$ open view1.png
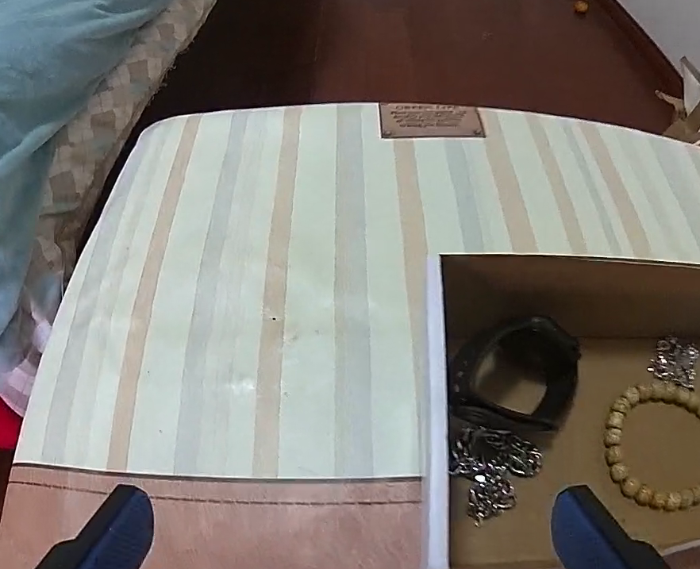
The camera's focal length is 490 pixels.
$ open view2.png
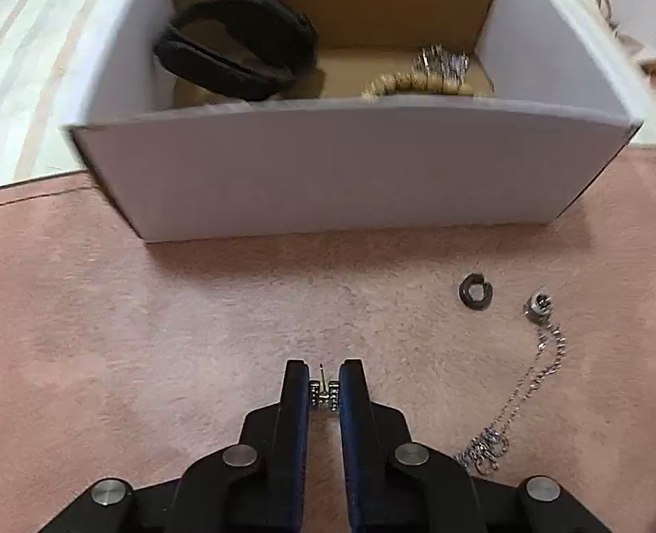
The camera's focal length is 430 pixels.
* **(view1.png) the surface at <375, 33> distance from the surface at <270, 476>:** 133.4 cm
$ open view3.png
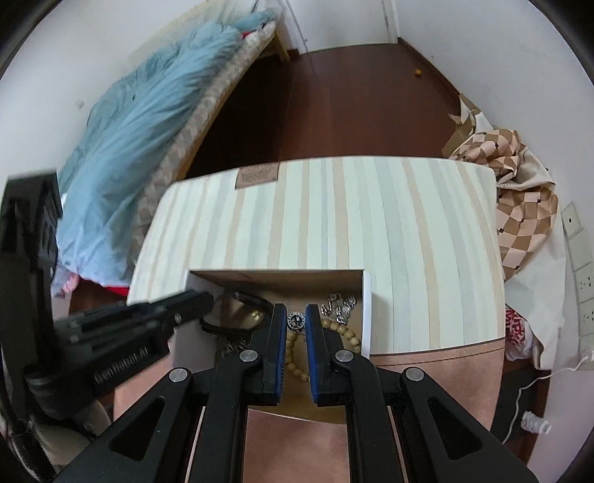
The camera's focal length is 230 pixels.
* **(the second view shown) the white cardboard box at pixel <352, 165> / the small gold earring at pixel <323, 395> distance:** 7.5 cm
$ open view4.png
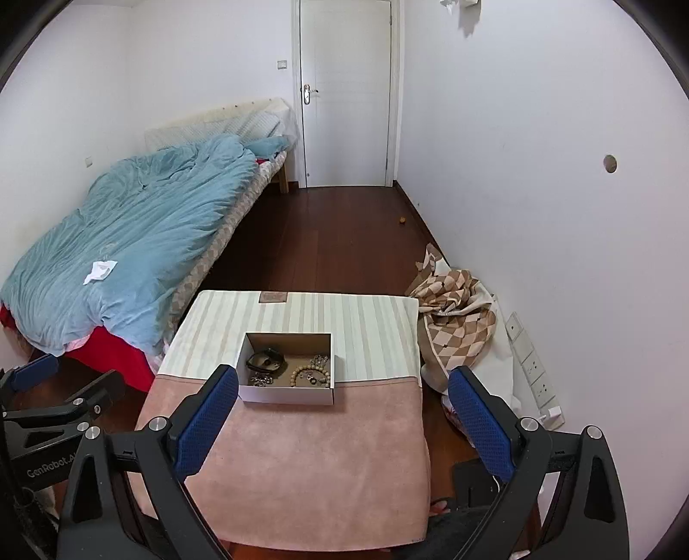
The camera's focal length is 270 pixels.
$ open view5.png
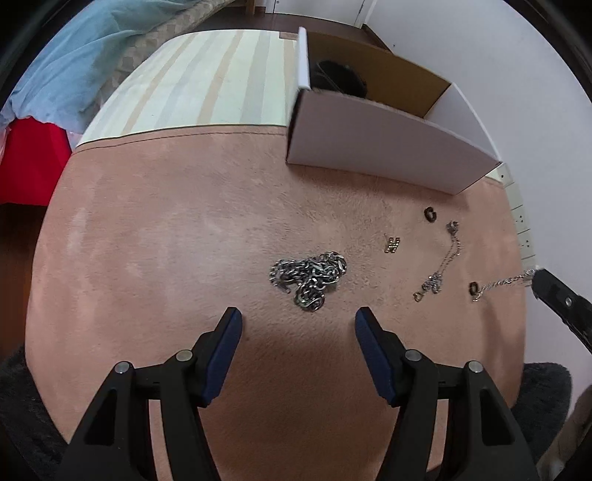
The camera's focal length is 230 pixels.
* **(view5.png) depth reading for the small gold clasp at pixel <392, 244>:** 15.9 cm
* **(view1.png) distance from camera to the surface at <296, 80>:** 114.6 cm
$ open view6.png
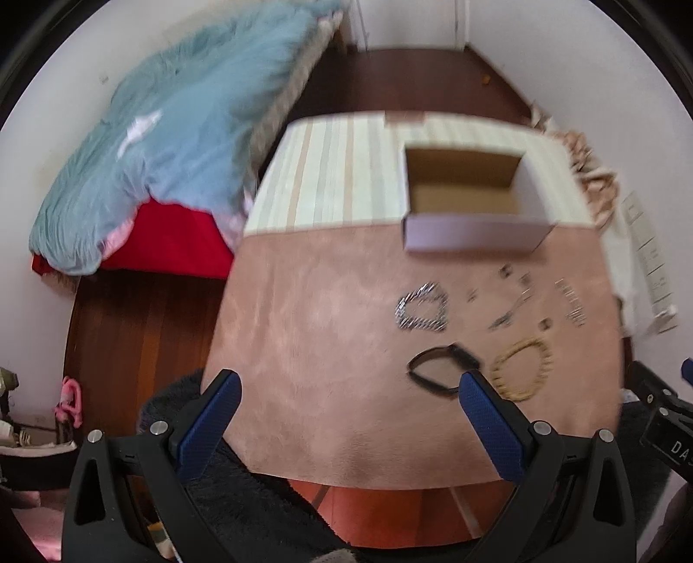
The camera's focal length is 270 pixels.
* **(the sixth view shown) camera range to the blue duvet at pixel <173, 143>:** 30.9 cm
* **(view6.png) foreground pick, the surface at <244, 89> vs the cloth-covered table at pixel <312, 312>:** the cloth-covered table at pixel <312, 312>
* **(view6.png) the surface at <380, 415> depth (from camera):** 25.1 cm
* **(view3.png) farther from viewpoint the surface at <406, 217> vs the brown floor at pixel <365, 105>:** the brown floor at pixel <365, 105>
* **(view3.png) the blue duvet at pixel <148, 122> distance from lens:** 41.7 cm
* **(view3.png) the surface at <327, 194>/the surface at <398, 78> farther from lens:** the surface at <398, 78>
